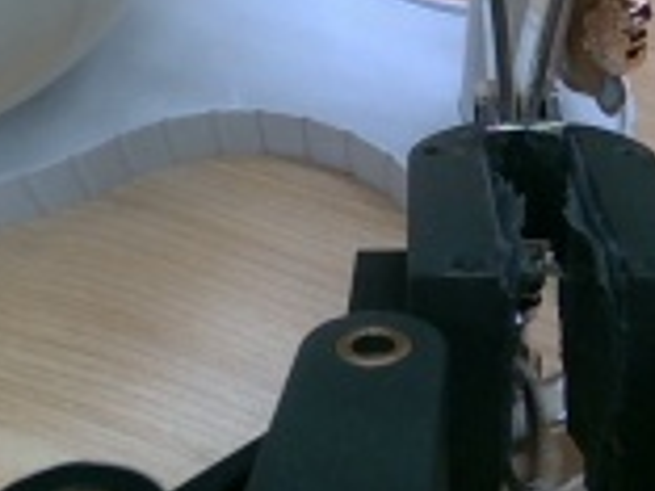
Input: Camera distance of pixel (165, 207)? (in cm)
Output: 20.7 centimetres from the camera.
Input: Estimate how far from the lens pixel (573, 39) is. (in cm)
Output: It's about 17.9 centimetres away.
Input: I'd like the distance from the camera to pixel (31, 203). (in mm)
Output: About 205 millimetres.
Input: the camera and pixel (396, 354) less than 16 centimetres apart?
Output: Yes
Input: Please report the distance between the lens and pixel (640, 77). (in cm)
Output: Roughly 21.5 centimetres from the viewpoint.
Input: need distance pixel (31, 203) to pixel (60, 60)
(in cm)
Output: Around 3.9 centimetres.
